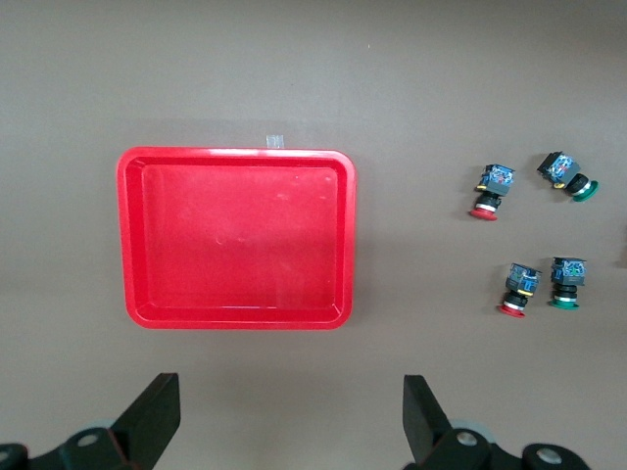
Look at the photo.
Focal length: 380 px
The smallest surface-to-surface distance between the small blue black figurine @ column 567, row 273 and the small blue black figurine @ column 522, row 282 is 0.03 m.
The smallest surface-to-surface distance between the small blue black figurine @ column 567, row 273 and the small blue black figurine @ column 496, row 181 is 0.13 m.
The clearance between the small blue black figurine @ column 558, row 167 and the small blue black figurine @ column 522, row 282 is 0.12 m.
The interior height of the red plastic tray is 0.03 m.
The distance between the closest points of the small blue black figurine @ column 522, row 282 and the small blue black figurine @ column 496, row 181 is 0.09 m.
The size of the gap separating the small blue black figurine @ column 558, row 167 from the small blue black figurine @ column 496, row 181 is 0.04 m.
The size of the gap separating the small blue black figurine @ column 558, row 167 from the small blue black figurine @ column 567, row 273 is 0.09 m.
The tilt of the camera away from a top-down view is 9 degrees.
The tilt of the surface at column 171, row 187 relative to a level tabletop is 1 degree.
